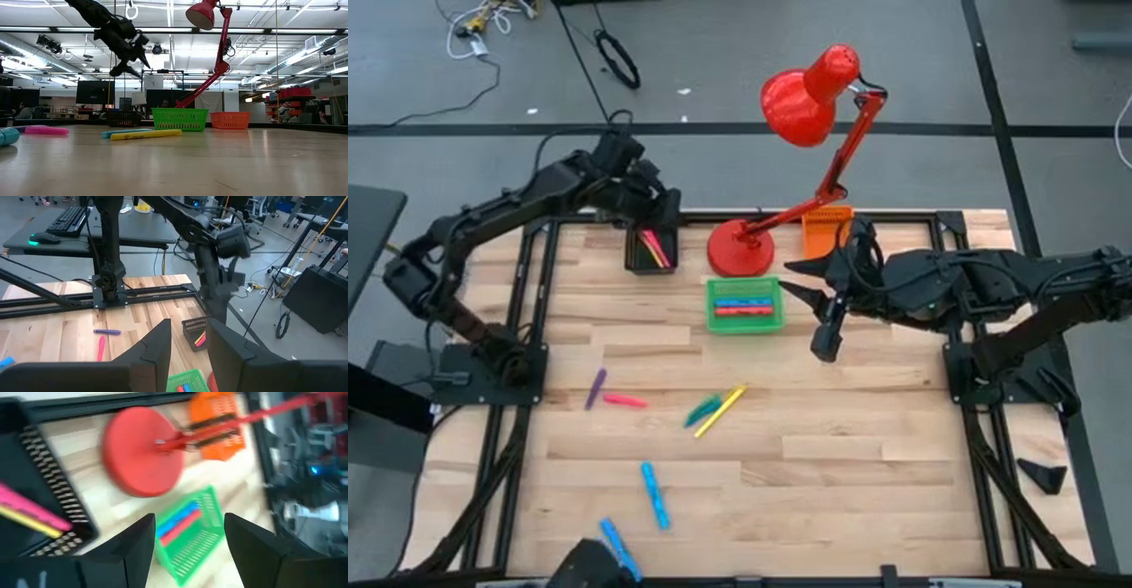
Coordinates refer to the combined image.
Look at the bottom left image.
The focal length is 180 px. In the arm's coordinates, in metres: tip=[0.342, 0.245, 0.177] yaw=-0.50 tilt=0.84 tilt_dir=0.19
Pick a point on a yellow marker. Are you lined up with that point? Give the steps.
Yellow marker: pixel (31, 521)
Going straight down, the gripper lands at: (97, 519)
Gap right in the image ~ -0.074 m
Gap up in the image ~ -0.002 m
Image right, in the arm's axes = (cos(yaw), sin(yaw)) = (cos(-0.50), sin(-0.50)) = (0.878, -0.479)
Image up, in the arm's axes = (-sin(yaw), cos(yaw)) = (0.479, 0.878)
Move = gap right * image right + gap up * image up = -0.074 * (0.878, -0.479) + (-0.002) * (0.479, 0.878) = (-0.066, 0.034) m
New position = tip + move = (0.342, 0.245) + (-0.066, 0.034) = (0.276, 0.279) m
Length of the move = sqrt((-0.066)**2 + 0.034**2) = 0.074 m
Lined up (within 0.02 m)? 0.074 >= 0.02, so no
